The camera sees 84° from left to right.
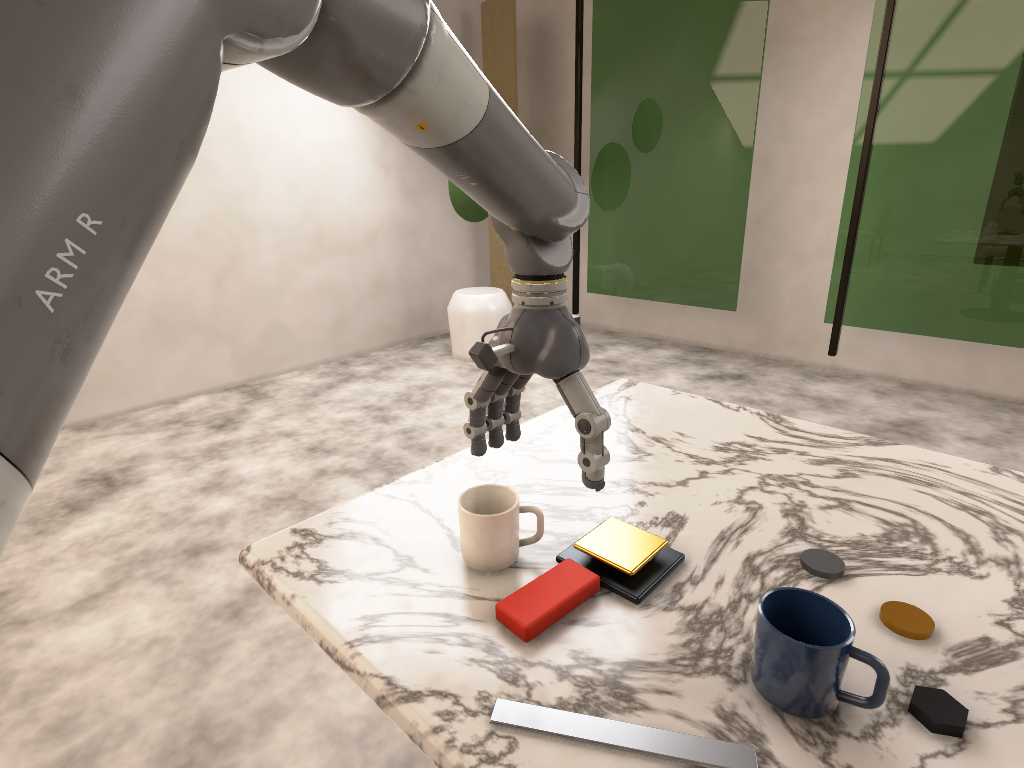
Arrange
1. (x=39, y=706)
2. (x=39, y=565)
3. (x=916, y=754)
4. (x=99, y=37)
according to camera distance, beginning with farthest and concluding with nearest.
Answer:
(x=39, y=565) → (x=39, y=706) → (x=916, y=754) → (x=99, y=37)

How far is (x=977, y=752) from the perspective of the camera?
54.1cm

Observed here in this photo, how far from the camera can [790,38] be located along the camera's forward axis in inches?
140.25

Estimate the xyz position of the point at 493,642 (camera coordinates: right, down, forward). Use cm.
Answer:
(-2.2, 31.4, 68.6)

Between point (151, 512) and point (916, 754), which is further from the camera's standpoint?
point (151, 512)

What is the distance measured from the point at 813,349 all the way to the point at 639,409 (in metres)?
3.135

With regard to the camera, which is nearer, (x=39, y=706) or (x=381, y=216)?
(x=39, y=706)

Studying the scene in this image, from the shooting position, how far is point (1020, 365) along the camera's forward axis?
3203mm

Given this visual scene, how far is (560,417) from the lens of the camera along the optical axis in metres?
1.346

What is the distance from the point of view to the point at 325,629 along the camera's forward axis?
716 mm

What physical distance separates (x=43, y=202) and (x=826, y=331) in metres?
4.351

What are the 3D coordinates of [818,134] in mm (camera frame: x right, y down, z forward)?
(1947, -1585, 3591)

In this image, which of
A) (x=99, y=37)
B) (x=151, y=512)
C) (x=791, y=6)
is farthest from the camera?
(x=791, y=6)

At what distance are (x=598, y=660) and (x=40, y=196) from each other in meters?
0.666

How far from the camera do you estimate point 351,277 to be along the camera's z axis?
4.324m

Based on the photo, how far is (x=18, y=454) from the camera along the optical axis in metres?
0.156

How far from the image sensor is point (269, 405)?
3.495 m

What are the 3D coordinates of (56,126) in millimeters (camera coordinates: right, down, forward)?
(-126, -71, 156)

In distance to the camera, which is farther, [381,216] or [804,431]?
[381,216]

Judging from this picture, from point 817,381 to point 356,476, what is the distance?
2938 millimetres

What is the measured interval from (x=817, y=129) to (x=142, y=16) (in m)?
4.256

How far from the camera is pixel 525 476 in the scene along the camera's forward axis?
1.076 m

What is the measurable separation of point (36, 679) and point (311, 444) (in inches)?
59.13
